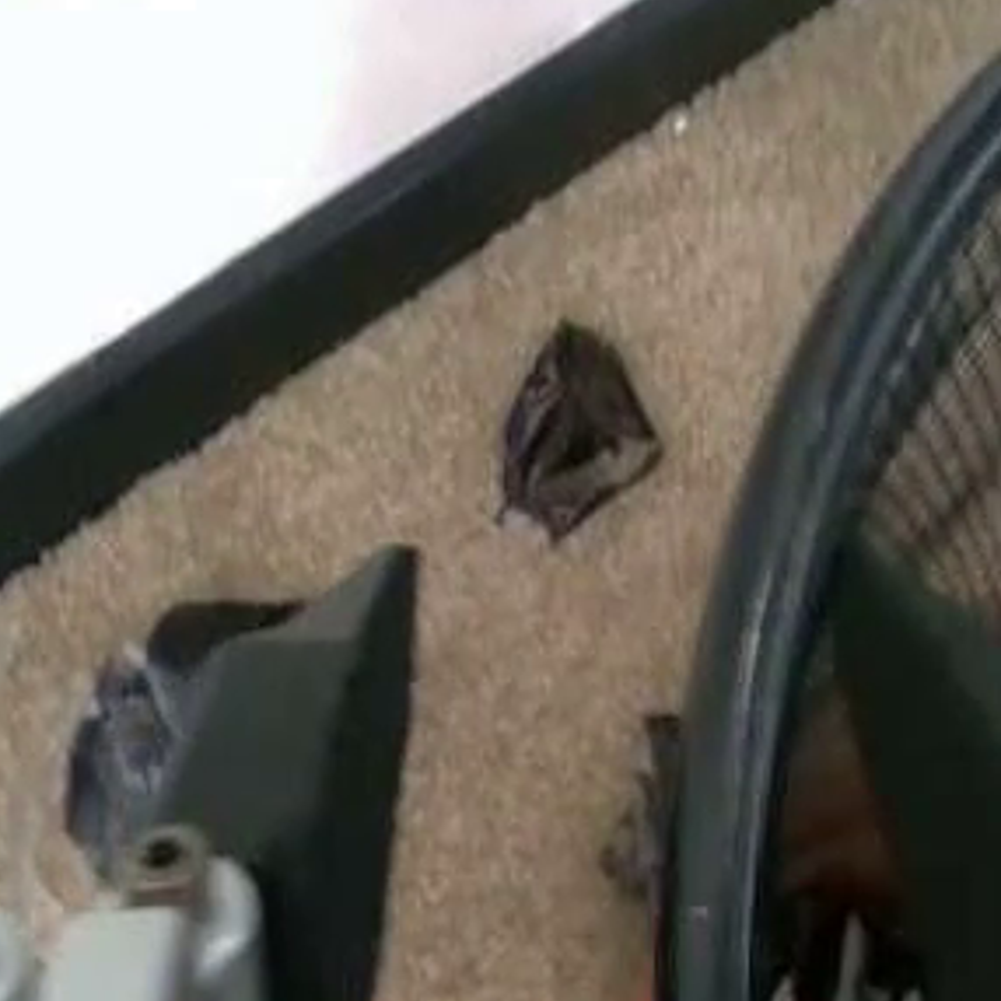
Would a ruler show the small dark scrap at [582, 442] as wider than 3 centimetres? Yes.
